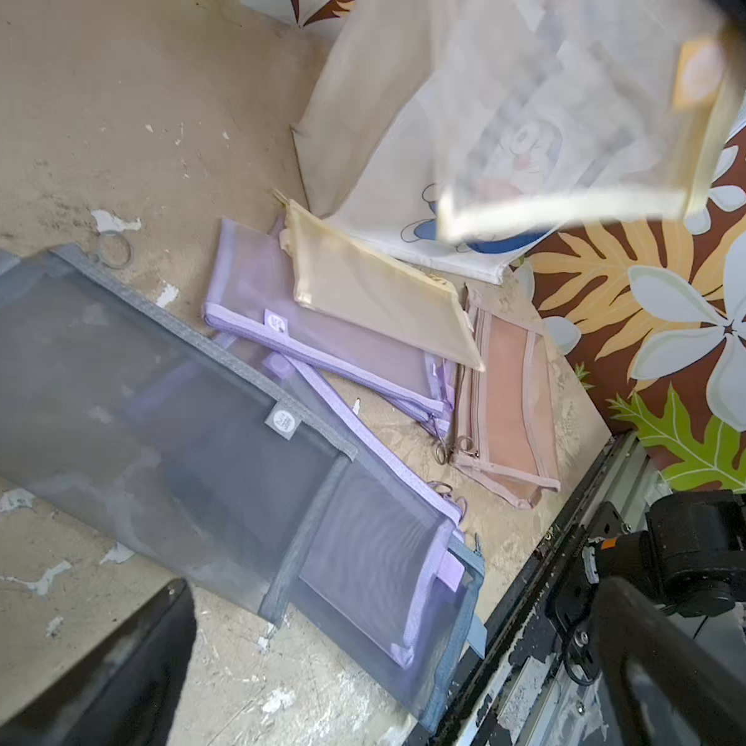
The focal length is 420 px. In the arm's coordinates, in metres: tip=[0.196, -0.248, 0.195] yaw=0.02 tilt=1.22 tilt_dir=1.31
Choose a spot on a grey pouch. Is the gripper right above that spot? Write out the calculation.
Grey pouch: pixel (113, 400)
Where the gripper would land: (184, 663)
Offset right in the picture ≈ -0.076 m
Offset up in the picture ≈ 0.117 m
Picture right, in the arm's axes = (cos(yaw), sin(yaw)) = (cos(0.02), sin(0.02)) = (1.000, 0.020)
Picture up, in the arm's axes = (-sin(yaw), cos(yaw)) = (-0.020, 1.000)
Move = offset right * picture right + offset up * picture up = -0.076 * (1.000, 0.020) + 0.117 * (-0.020, 1.000) = (-0.078, 0.115) m
Goal = tip + move = (0.196, -0.248) + (-0.078, 0.115) = (0.118, -0.133) m
Distance to move = sqrt((-0.078)^2 + 0.115^2) = 0.139 m
Lined up (within 0.02 m)? 0.139 >= 0.02, so no
